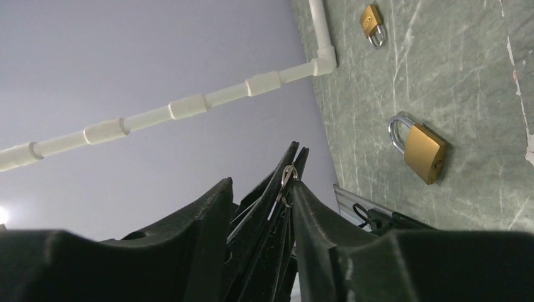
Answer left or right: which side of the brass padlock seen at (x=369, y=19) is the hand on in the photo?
left
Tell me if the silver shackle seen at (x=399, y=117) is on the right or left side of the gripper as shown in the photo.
right
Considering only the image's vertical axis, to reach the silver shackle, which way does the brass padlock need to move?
down
